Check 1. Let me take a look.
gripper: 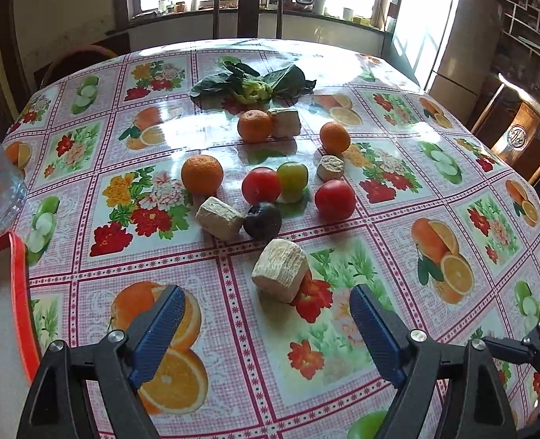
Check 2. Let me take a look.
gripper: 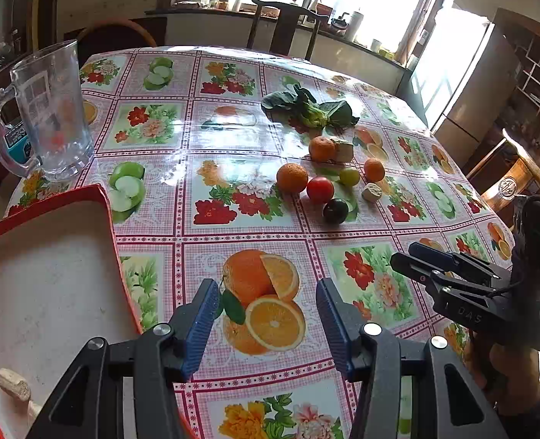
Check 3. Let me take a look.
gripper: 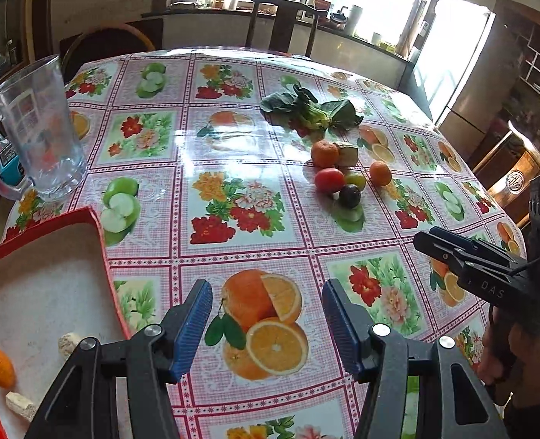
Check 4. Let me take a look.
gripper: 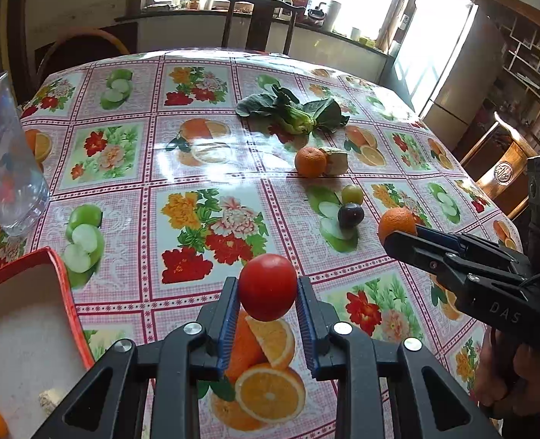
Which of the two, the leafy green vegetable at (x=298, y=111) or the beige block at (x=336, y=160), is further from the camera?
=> the leafy green vegetable
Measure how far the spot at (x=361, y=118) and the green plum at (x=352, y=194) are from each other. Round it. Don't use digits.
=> twenty-three centimetres
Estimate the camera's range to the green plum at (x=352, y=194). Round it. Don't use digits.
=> twenty-four centimetres
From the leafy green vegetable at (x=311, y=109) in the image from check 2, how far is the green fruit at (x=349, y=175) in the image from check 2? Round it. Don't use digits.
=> fourteen centimetres
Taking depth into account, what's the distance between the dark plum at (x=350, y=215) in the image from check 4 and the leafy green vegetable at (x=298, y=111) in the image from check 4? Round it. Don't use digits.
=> eighteen centimetres
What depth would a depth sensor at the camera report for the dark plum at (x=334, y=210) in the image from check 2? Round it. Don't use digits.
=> twenty-four centimetres
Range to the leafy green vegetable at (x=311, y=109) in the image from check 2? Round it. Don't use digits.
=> thirty-four centimetres
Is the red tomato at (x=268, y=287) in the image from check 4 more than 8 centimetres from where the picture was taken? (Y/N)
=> Y
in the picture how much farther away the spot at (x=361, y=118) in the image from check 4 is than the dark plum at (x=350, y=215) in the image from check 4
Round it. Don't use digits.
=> sixteen centimetres
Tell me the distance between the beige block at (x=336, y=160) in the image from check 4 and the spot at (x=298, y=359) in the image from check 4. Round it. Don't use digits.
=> twenty-one centimetres
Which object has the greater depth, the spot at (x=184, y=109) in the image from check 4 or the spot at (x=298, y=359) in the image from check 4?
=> the spot at (x=184, y=109) in the image from check 4
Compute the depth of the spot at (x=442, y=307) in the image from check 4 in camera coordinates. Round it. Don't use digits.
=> twenty centimetres
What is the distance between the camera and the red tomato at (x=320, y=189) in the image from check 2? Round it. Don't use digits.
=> twenty-five centimetres
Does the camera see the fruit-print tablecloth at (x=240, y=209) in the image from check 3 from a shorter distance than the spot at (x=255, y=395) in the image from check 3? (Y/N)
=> N
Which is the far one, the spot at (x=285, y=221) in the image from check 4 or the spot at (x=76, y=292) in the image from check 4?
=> the spot at (x=285, y=221) in the image from check 4
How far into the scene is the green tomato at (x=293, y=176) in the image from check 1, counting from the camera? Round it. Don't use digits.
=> nineteen centimetres
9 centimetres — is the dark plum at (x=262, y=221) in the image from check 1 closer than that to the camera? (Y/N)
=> N
